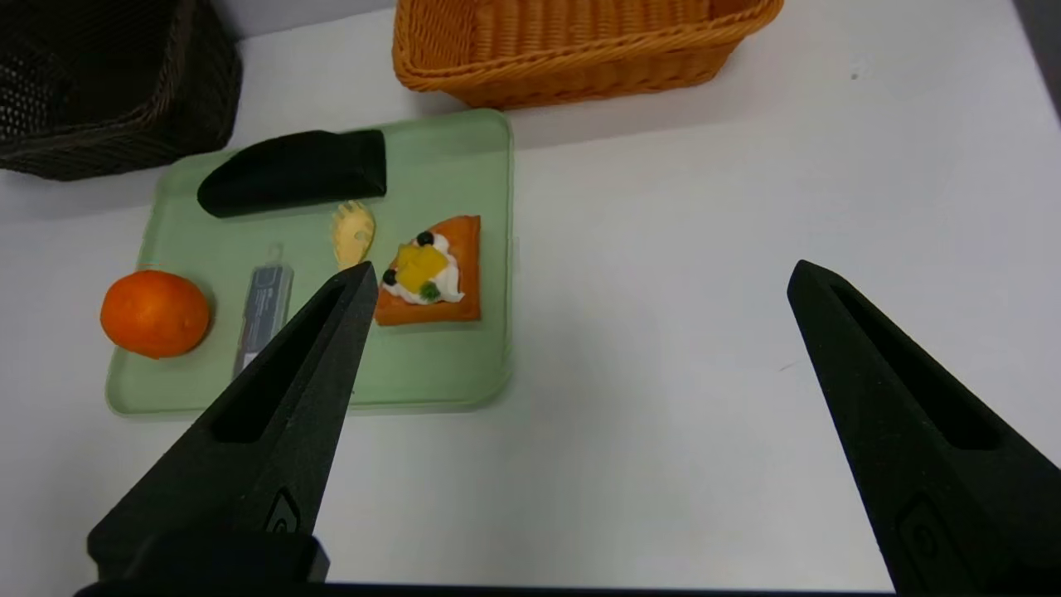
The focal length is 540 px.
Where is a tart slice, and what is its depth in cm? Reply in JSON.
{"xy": [428, 287], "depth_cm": 39.1}
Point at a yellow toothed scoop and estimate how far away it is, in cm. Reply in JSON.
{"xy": [355, 225], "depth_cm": 46.4}
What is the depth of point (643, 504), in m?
0.357
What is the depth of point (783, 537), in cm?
33.2
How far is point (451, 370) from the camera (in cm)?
41.6
